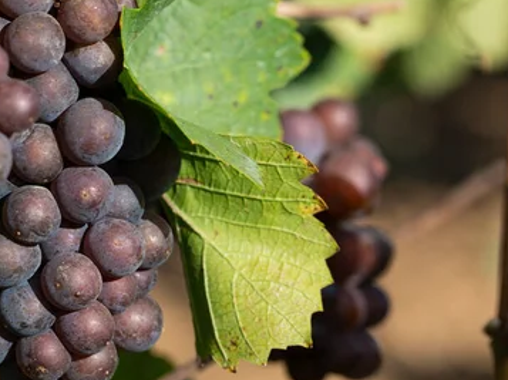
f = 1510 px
The purple grape near x=2, y=258 sits 0.325 metres from the camera.
The range from the camera to the grape bunch near x=40, y=171 is 0.321 metres.
